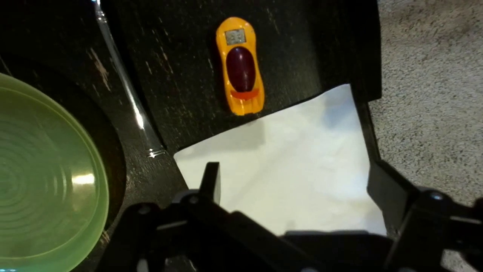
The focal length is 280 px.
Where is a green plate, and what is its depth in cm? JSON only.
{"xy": [30, 170], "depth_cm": 22.9}
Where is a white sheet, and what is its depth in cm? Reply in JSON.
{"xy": [298, 166], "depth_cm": 25.4}
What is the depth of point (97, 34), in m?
0.211
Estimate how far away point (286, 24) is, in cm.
22.2
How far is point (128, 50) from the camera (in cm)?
21.5
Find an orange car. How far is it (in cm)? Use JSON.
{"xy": [241, 68], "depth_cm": 20.8}
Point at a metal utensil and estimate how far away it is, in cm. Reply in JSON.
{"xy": [129, 90], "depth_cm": 22.2}
